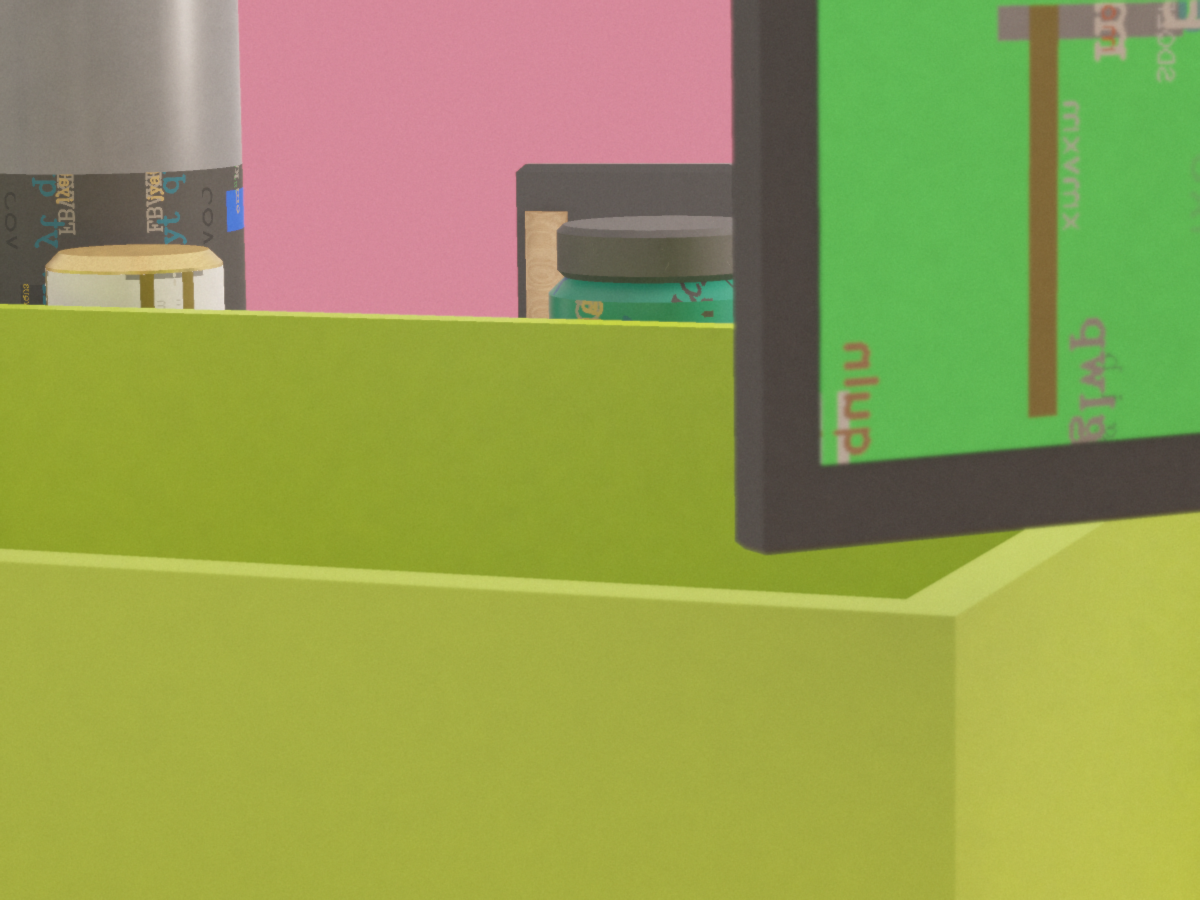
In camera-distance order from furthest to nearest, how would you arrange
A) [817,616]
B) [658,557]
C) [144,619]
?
[658,557], [144,619], [817,616]

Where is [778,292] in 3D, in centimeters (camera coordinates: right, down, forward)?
(2.4, -2.1, 48.1)

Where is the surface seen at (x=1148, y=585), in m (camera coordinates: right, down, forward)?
(0.102, 0.025, 0.666)

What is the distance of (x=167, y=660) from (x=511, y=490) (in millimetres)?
404

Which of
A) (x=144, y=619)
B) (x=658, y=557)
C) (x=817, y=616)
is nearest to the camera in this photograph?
(x=817, y=616)

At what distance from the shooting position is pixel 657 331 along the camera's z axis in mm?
975

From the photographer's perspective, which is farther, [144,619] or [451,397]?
[451,397]

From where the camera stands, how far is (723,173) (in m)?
2.27

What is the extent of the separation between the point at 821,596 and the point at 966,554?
1.288 ft

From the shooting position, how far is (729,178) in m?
2.27

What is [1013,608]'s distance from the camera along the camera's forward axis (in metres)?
0.58

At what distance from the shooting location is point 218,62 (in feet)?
3.71

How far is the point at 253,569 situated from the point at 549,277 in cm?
170.2

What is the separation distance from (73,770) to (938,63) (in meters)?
0.21

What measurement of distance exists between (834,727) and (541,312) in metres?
1.75

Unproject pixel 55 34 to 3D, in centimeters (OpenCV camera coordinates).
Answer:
(-16.8, -12.8, 110.5)

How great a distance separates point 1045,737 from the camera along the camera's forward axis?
1.965 ft

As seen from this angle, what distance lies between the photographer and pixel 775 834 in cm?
56.1

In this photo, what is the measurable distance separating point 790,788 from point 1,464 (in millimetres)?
542

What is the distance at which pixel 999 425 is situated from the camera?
499 mm

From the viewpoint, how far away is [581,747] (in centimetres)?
57.1

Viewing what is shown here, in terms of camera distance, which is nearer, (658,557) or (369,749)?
(369,749)
